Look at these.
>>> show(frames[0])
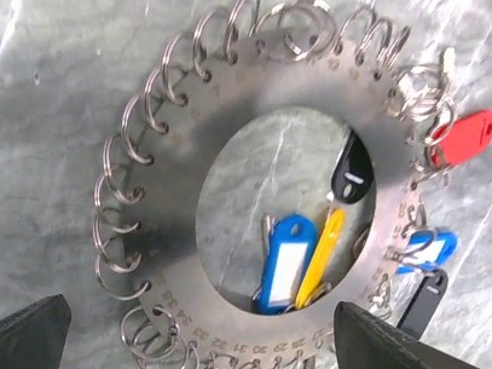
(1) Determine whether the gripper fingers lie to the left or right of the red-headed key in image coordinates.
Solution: Left
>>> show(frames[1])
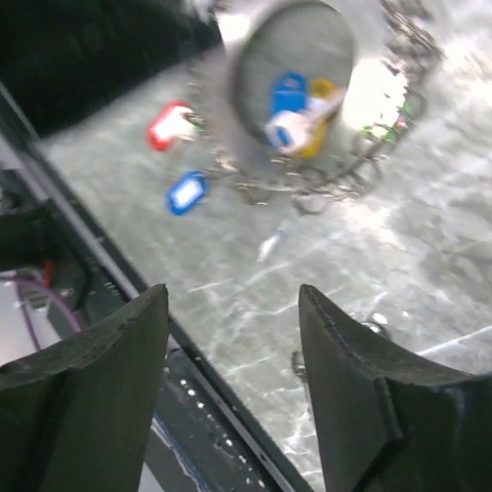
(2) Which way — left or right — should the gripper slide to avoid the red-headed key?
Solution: Right
